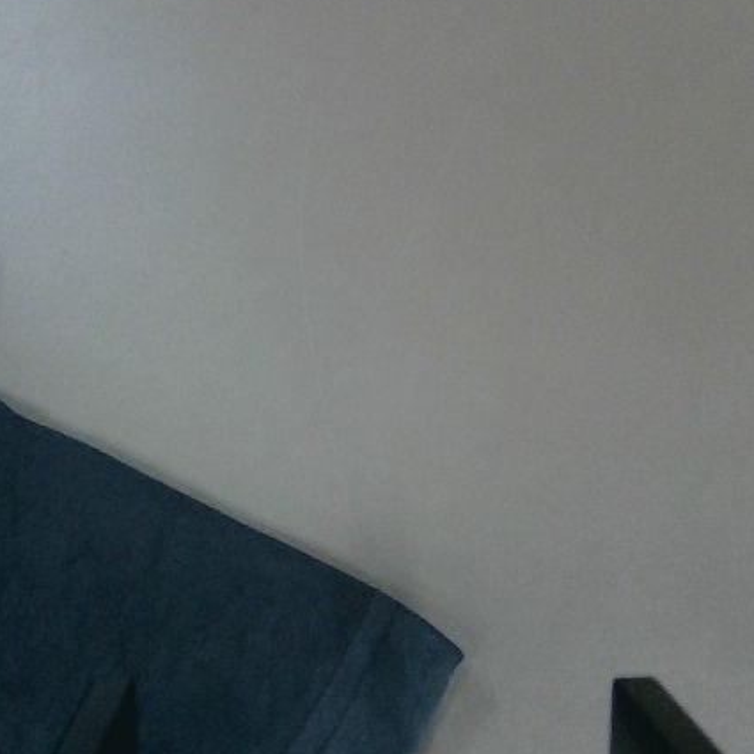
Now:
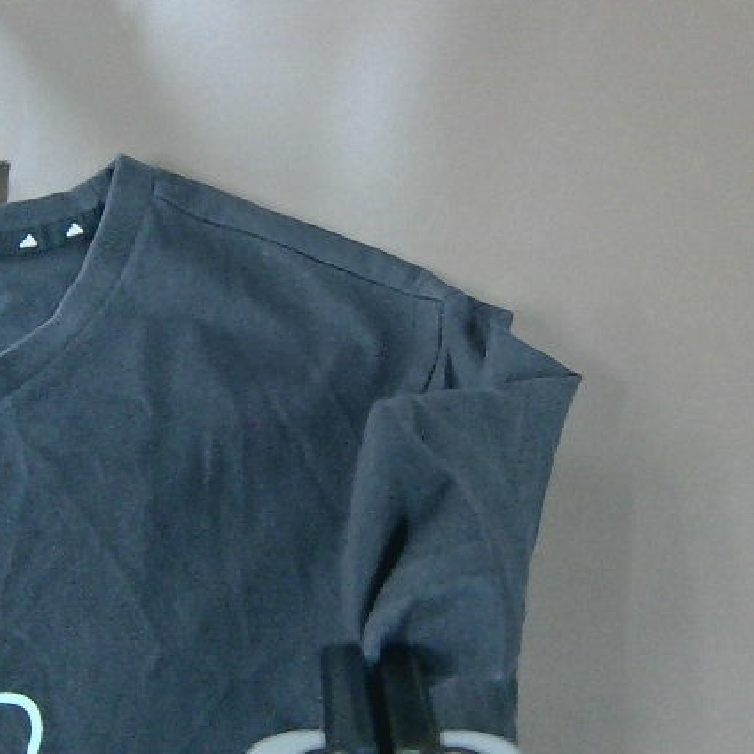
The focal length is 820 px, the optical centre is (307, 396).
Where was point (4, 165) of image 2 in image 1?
out of view
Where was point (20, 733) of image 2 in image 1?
out of view
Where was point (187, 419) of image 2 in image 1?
out of view
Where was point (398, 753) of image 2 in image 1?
on the gripper
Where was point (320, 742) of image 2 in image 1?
on the gripper
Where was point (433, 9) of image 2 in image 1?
out of view
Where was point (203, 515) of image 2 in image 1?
out of view
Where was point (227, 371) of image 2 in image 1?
out of view
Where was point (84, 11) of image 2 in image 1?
out of view
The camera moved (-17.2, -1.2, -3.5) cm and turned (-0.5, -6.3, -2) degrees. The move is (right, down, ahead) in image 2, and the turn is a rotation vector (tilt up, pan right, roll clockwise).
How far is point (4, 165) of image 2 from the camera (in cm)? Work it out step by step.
Match in image 1: out of view, so can't triangulate
Depth by eye ≈ 31.1 cm
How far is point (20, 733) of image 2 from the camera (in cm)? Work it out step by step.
Match in image 1: out of view, so can't triangulate
Depth by eye ≈ 24.2 cm
